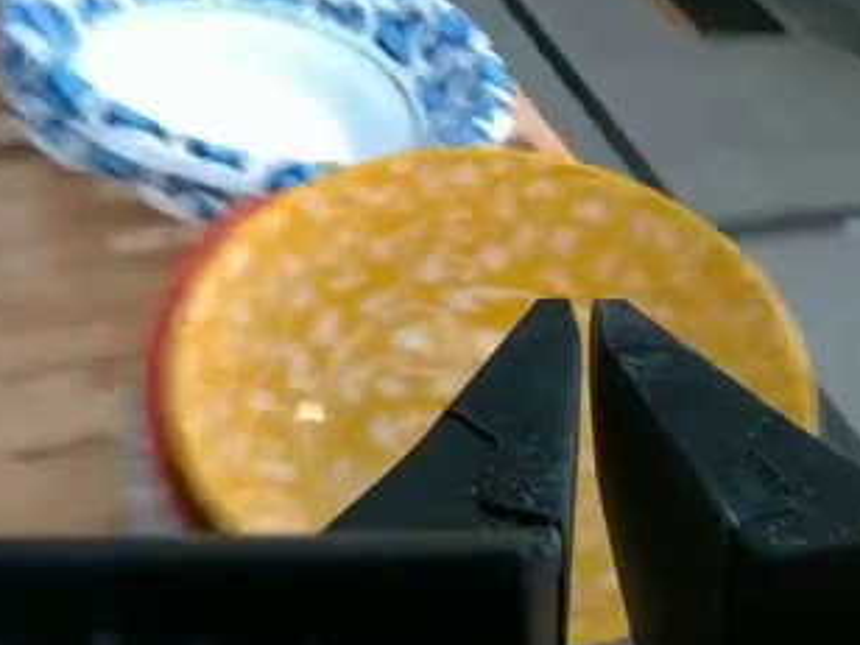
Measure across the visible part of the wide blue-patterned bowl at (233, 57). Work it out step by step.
True size ≈ 18.0 cm
Edges: (2, 84), (472, 22)
Apparent size = √((472 - 2)² + (84 - 22)²) = 474 px
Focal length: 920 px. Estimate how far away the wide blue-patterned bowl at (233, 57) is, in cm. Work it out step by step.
Depth = focal length · true size / apparent size = 920 · 18.0 / 474 = 34.9 cm
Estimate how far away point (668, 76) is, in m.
2.629
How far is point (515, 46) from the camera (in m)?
2.526
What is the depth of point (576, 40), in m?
2.645
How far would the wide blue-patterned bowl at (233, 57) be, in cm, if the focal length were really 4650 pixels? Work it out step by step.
Depth = focal length · true size / apparent size = 4650 · 18.0 / 474 = 176.6 cm
